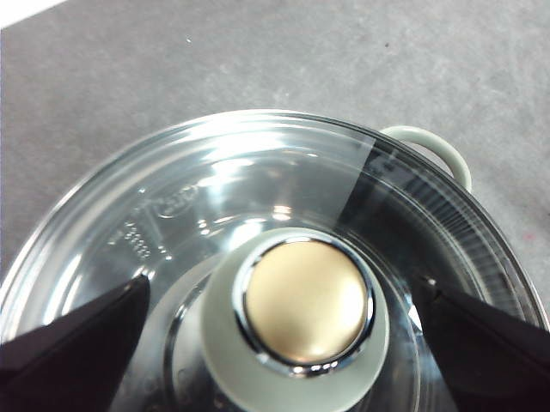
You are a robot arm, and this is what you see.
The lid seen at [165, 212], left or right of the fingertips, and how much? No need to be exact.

left 0.06 m

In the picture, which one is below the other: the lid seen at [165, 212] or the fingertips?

the fingertips

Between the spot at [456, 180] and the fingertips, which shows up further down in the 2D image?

the fingertips

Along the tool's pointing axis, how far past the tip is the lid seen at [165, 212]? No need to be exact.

roughly 0.09 m

